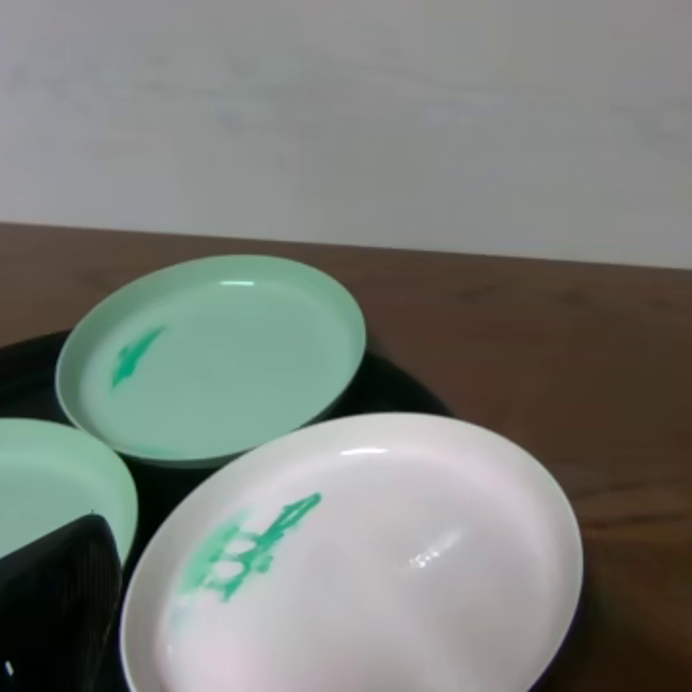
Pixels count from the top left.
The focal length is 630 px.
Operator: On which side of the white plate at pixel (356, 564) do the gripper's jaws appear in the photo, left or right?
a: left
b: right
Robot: b
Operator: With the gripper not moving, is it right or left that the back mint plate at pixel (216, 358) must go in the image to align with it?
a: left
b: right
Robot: b
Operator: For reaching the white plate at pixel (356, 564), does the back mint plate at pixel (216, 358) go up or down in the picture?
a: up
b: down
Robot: b
